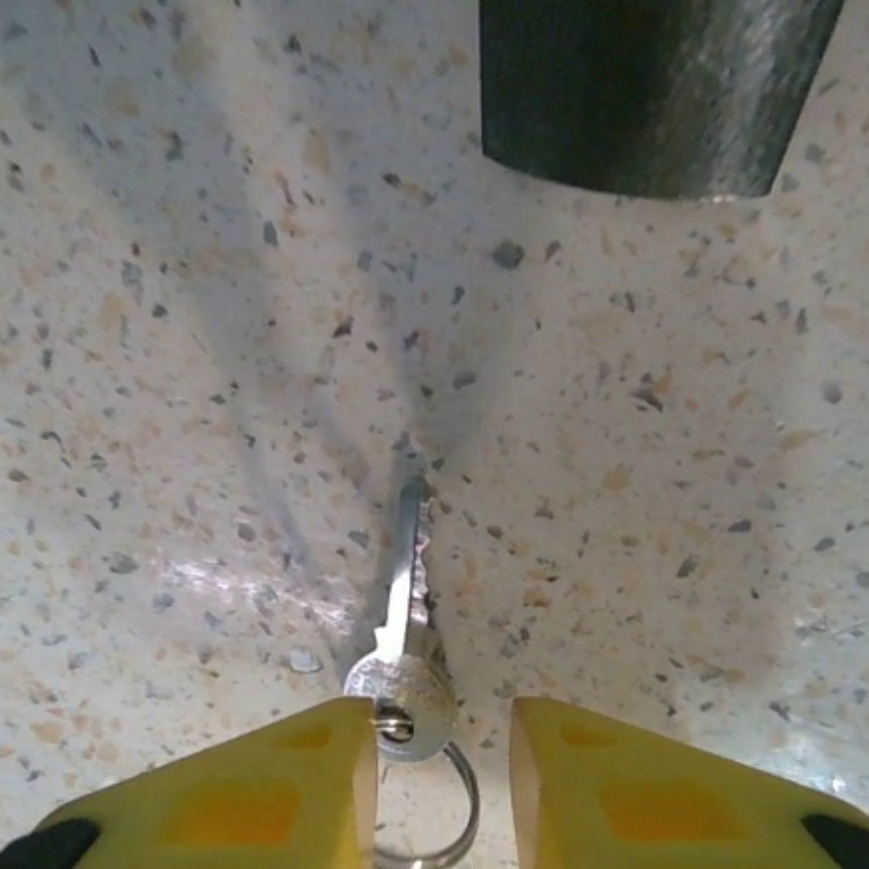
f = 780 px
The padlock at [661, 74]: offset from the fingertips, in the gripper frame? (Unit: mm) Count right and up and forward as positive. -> [19, 72, 10]
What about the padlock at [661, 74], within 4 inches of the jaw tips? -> yes
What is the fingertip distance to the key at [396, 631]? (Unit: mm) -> 18
